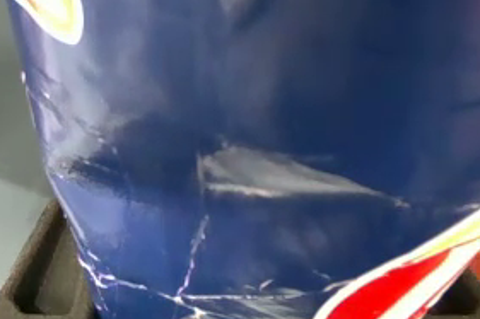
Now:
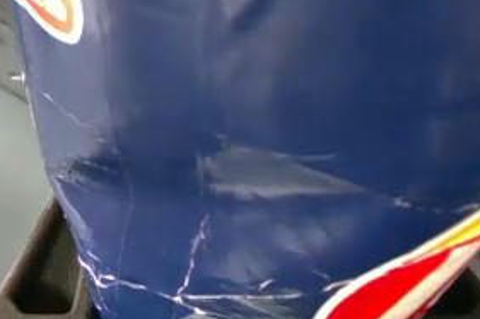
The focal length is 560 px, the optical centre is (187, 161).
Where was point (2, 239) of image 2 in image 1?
out of view
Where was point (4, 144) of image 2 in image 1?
out of view
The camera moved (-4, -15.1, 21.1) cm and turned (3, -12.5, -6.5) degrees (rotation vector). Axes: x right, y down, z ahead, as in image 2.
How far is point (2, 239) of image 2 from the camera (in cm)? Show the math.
In image 1: out of view, so can't triangulate
Estimated depth ≈ 28.5 cm
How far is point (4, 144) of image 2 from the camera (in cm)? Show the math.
In image 1: out of view, so can't triangulate
Estimated depth ≈ 32.3 cm
